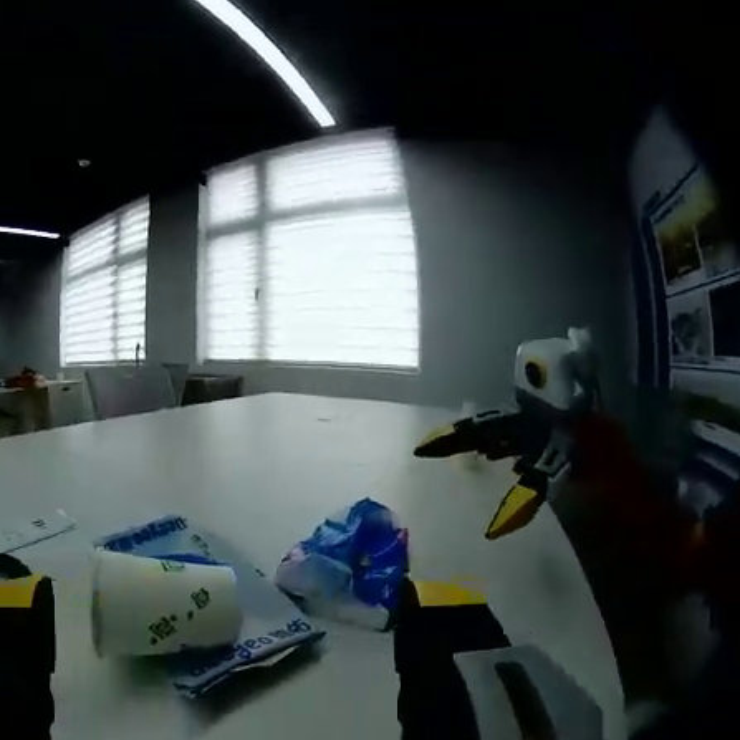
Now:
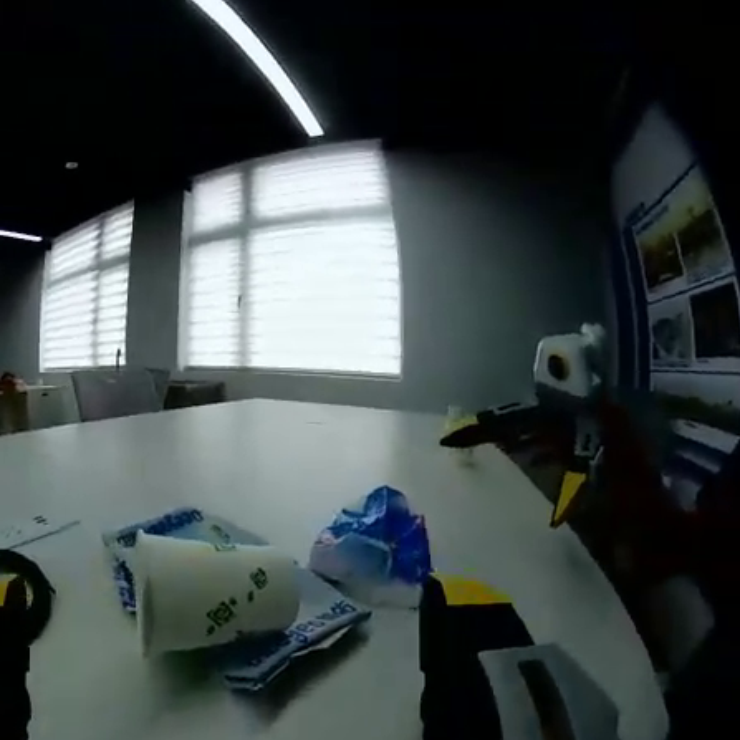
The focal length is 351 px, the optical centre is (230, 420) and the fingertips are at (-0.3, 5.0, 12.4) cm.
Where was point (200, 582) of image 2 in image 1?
[145, 598]
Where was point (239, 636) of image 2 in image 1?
[183, 648]
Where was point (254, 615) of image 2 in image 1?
[194, 631]
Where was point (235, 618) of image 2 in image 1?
[176, 633]
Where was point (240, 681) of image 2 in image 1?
[181, 688]
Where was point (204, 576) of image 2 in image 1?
[149, 593]
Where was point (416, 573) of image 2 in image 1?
[382, 594]
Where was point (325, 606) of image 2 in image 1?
[280, 623]
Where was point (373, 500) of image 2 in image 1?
[354, 514]
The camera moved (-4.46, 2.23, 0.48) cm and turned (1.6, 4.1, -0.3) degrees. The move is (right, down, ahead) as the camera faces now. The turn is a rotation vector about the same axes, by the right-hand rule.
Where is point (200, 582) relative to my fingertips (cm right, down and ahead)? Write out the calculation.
Same point in image 1: (145, 598)
Lens distortion: too large to triangulate
Depth by eye: about 15.7 cm
Right of the camera: about -1.4 cm
Down from the camera: about 7.9 cm
From the fingertips = (right, down, depth) - fingertips = (-1.4, 7.9, 15.7) - (-0.3, 5.0, 12.4) = (-1.1, 2.9, 3.3) cm
If I closed now, would that point be between the fingertips? no
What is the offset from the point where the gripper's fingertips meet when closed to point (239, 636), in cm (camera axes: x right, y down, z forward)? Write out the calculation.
Same point in image 1: (183, 648)
Lens distortion: too large to triangulate
Depth by eye: about 16.1 cm
Right of the camera: about 0.5 cm
Down from the camera: about 11.5 cm
From the fingertips = (right, down, depth) - fingertips = (0.5, 11.5, 16.1) - (-0.3, 5.0, 12.4) = (0.8, 6.5, 3.7) cm
If I closed now, would that point be between the fingertips? no
